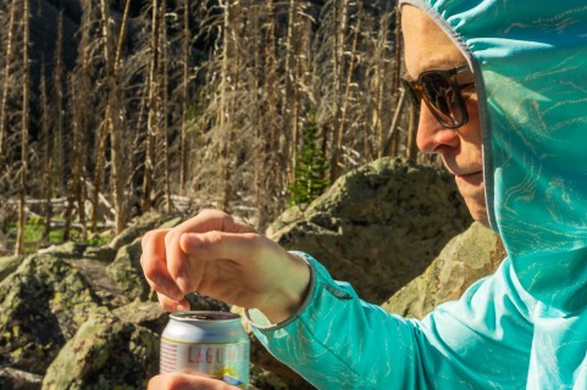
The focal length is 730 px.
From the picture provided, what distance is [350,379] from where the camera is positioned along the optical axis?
198 centimetres

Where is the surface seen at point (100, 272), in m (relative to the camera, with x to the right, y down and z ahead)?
(-1.97, 0.79, 7.43)

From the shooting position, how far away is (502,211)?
4.97ft

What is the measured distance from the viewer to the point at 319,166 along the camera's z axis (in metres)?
14.7

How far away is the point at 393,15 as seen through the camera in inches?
1049

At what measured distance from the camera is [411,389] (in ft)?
6.64

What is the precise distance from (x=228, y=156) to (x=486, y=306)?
1072cm

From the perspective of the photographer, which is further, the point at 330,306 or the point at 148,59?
the point at 148,59

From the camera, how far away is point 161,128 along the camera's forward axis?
17.9 m

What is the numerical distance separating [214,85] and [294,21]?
2.10 m

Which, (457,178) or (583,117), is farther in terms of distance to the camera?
(457,178)

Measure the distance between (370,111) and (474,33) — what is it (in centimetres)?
2496

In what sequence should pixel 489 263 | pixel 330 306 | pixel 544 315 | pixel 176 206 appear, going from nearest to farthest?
1. pixel 544 315
2. pixel 330 306
3. pixel 489 263
4. pixel 176 206

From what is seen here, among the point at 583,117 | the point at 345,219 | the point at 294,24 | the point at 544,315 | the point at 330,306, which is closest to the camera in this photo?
the point at 583,117

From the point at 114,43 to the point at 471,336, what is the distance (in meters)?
15.2

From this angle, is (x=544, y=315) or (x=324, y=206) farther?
(x=324, y=206)

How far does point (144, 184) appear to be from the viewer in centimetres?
1523

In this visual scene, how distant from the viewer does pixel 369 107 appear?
25.6m

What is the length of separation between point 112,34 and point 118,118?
1.88 metres

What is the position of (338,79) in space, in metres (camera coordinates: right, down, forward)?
(1.19, -3.05, 19.14)

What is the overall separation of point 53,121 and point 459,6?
136 feet

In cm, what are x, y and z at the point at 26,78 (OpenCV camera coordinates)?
(-699, -305, 1887)

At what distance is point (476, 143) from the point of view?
1609 mm
